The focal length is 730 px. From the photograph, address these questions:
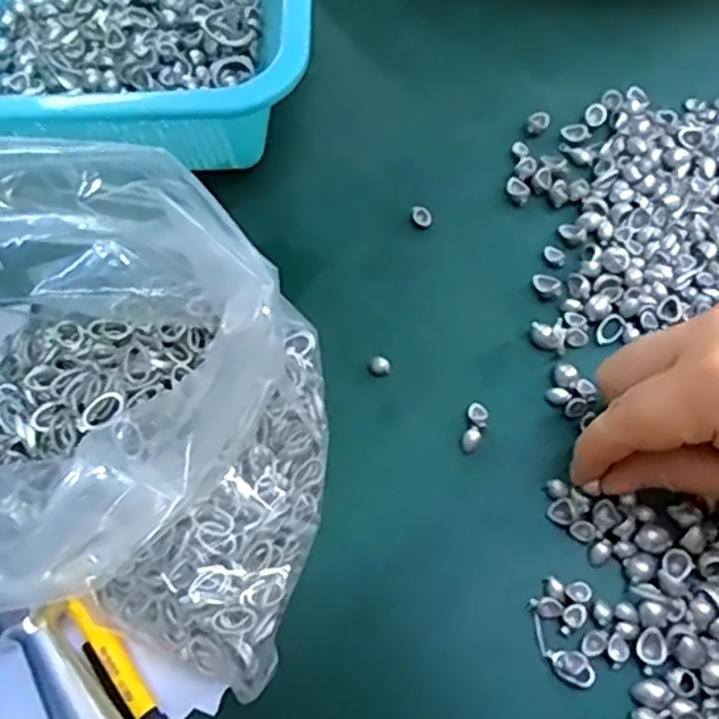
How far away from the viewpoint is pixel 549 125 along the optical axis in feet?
1.209

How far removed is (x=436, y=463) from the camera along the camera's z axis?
0.973 feet

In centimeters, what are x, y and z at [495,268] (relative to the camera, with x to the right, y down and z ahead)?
(6.3, -4.2, 33.8)

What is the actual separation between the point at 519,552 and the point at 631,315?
117mm

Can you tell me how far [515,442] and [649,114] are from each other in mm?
192

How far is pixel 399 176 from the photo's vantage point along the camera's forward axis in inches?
14.14

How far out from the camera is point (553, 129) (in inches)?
14.52

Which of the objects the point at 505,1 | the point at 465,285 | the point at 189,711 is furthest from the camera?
the point at 505,1

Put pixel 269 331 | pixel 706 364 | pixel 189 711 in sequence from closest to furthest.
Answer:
1. pixel 706 364
2. pixel 189 711
3. pixel 269 331

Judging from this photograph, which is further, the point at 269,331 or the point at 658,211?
the point at 658,211

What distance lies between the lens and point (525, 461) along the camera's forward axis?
0.297m

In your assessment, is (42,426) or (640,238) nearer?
(42,426)

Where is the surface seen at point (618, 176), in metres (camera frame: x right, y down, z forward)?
(0.126, -0.089, 0.352)

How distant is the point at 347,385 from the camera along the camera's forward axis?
1.015 feet

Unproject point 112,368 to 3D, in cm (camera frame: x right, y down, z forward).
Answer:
(-8.9, 0.3, 27.0)

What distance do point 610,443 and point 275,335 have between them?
136 mm

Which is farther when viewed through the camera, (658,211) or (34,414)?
(658,211)

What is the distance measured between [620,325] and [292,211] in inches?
6.31

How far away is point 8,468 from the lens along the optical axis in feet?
0.881

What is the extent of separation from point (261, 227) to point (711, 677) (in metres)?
0.258

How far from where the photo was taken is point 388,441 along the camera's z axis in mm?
301

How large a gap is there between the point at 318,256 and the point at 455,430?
4.09 inches

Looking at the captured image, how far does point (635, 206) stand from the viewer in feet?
1.121
